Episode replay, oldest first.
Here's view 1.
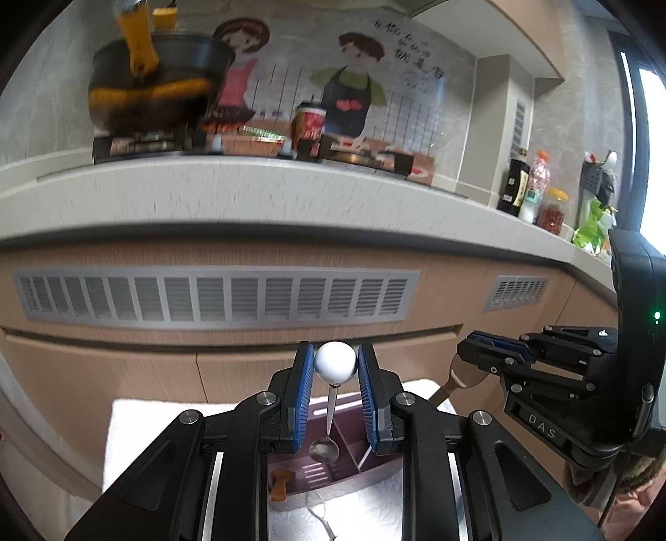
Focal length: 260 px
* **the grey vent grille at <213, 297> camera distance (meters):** 0.253
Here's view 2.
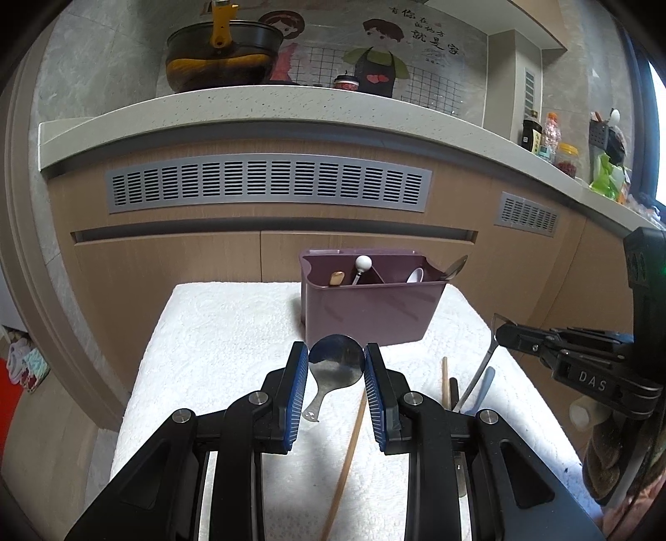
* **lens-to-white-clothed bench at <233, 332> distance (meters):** 0.331
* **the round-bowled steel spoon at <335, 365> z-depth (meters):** 0.106
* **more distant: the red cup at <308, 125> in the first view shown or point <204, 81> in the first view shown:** red cup at <308, 125> in the first view shown
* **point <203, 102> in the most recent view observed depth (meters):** 0.262
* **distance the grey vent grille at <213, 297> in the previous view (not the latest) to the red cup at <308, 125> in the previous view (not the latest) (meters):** 0.576
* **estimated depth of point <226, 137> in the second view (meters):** 0.319
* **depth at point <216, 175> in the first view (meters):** 0.178
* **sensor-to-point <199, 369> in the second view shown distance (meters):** 0.268
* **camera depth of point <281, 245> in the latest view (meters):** 0.430
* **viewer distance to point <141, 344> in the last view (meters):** 0.479
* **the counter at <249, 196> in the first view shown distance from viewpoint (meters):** 0.196
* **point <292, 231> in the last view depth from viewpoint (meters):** 0.429
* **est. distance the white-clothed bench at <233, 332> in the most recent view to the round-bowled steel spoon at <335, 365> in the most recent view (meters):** 0.267
